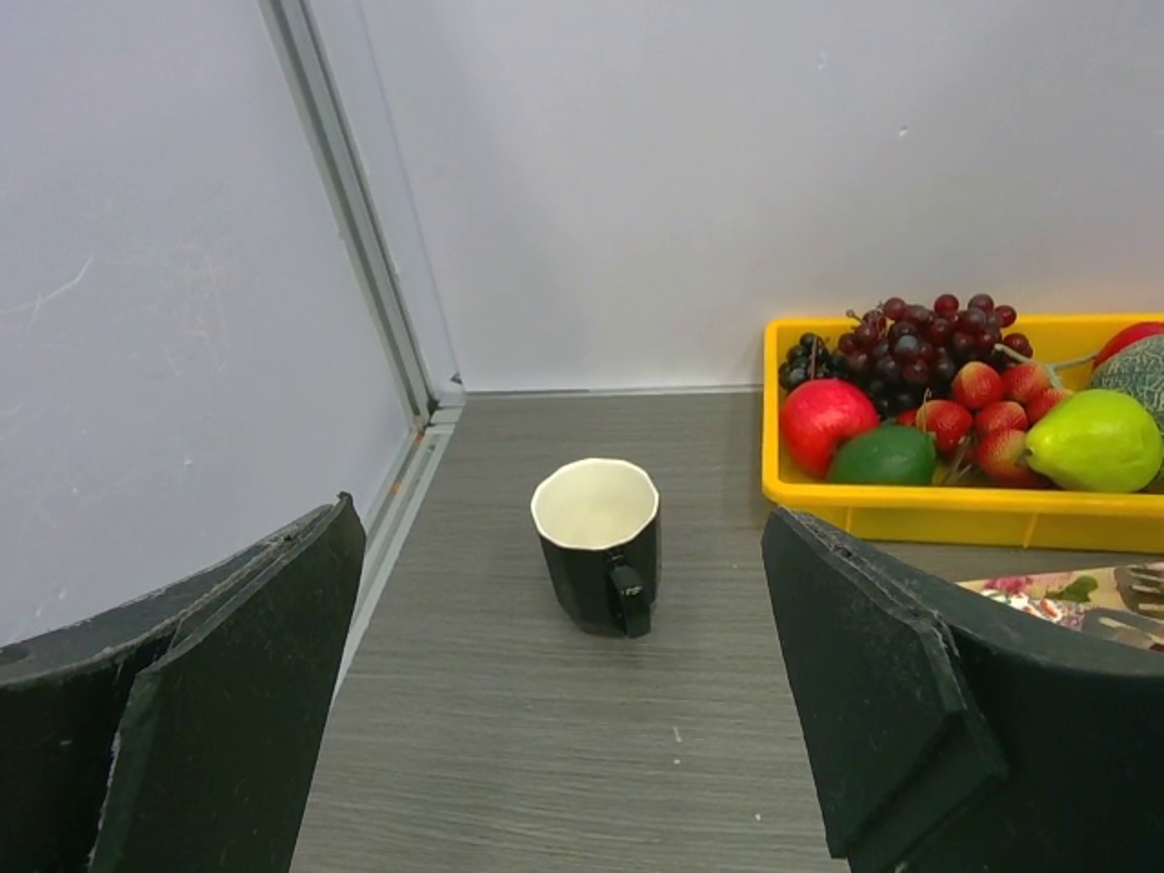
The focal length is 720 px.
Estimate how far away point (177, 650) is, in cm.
7.8
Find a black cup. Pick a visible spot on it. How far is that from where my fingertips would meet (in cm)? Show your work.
Where the fingertips would meet: at (567, 528), depth ≈ 14.9 cm
Black cup: at (595, 510), depth ≈ 50.2 cm
Ahead = object depth - fingertip depth = 50.2 - 14.9 = 35.3 cm
Right of the fingertips ≈ 1.2 cm
Down from the fingertips ≈ 3.1 cm
Total distance = √(ahead² + right² + down²) = √(35.3² + 1.2² + 3.1²) = 35.5 cm
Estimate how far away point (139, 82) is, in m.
0.44
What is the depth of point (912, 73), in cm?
55.0
